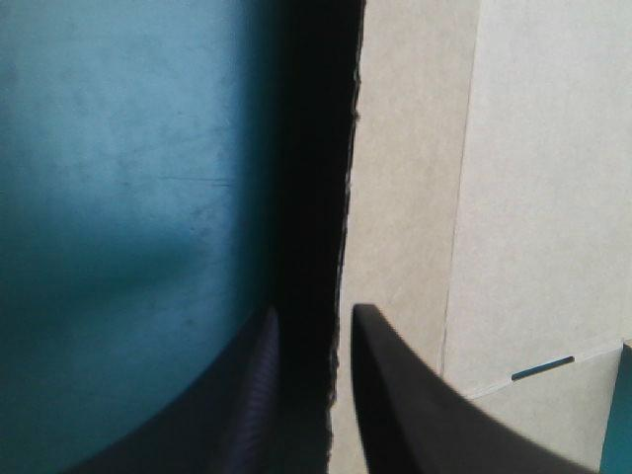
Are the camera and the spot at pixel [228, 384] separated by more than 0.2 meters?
No
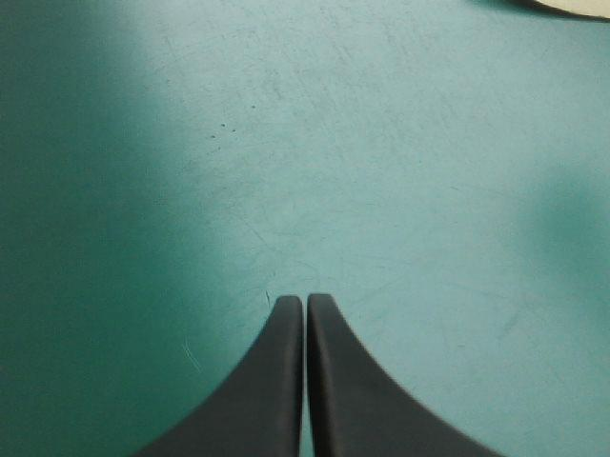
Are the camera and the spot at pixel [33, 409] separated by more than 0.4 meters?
No
